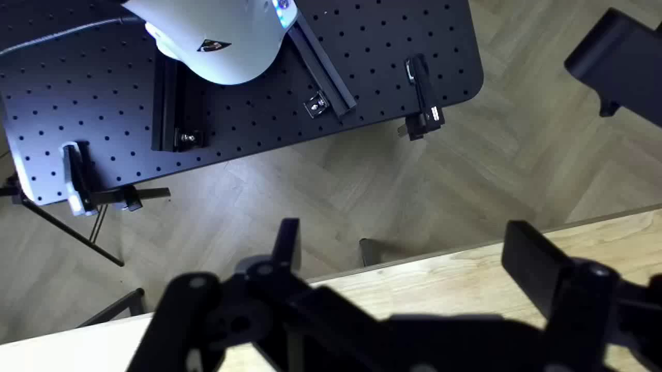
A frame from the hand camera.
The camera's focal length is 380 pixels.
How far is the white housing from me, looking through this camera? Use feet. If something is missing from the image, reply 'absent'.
The white housing sits about 1.4 ft away.
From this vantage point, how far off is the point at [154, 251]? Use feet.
The depth is 4.6 ft.
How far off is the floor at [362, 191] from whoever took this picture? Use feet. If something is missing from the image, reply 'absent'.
4.5 ft or so.
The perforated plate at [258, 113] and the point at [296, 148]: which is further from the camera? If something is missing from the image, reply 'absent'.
Farther: the point at [296, 148]
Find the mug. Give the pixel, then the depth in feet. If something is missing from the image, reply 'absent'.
absent
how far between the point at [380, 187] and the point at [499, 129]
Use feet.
Around 1.5 ft, point to point.
